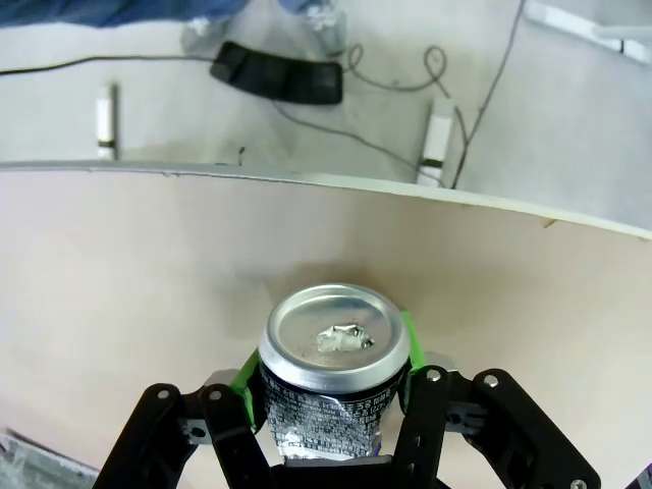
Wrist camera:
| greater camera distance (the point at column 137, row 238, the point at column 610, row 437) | point at column 610, row 437 |
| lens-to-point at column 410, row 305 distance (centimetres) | 15.2 |
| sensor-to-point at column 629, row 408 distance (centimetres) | 17.7 |
